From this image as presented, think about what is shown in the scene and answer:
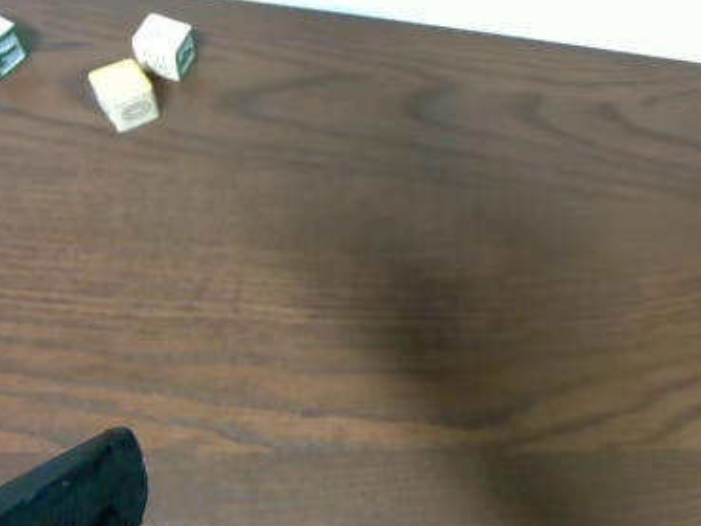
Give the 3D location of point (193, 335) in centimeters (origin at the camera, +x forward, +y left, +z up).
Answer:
(38.9, 9.3, -4.4)

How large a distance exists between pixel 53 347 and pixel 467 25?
15.73 inches

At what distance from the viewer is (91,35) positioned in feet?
1.59

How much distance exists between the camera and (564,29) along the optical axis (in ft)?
1.70

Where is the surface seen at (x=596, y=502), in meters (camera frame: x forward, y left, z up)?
(0.359, -0.151, -0.147)

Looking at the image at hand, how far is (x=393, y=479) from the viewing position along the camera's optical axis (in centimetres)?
35.9

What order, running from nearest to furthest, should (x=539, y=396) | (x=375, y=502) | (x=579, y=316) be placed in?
(x=375, y=502) < (x=539, y=396) < (x=579, y=316)

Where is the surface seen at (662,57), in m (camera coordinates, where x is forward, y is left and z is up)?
(0.535, -0.291, 0.192)

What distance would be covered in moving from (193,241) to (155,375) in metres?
0.09

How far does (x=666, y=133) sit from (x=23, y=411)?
19.92 inches

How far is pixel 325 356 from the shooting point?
389 mm

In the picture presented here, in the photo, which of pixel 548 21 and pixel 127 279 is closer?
pixel 127 279

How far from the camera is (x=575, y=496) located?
36.0 cm

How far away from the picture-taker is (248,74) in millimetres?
482

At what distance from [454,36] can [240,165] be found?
0.22 meters

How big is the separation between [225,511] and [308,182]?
0.22 m

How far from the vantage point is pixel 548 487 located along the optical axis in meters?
0.36

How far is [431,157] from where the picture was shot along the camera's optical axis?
1.514 ft

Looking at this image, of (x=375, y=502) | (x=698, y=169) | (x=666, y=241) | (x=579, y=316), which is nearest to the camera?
(x=375, y=502)

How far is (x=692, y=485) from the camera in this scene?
0.37 meters

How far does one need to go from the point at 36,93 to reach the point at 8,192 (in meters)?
0.08

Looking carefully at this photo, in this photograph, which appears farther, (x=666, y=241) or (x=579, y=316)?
(x=666, y=241)

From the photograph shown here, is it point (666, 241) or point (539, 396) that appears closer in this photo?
point (539, 396)
